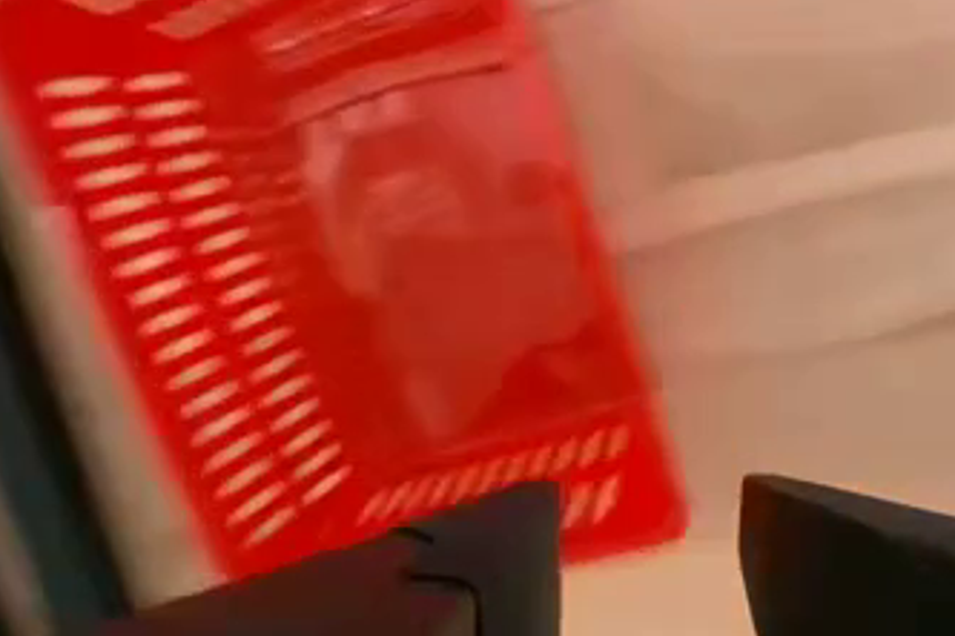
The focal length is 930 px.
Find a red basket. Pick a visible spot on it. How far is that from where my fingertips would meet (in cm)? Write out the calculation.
Where the fingertips would meet: pixel (640, 525), depth ~ 11.0 cm
Red basket: pixel (276, 84), depth ~ 24.7 cm
Forward = object depth - fingertip depth = 24.7 - 11.0 = 13.7 cm
Right of the fingertips ~ -8.4 cm
Down from the fingertips ~ -9.4 cm
Distance = sqrt(forward**2 + right**2 + down**2) = sqrt(13.7**2 + (-8.4)**2 + (-9.4)**2) = 18.6 cm
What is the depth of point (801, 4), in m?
0.219
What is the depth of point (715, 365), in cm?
24.7
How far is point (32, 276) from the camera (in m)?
0.280
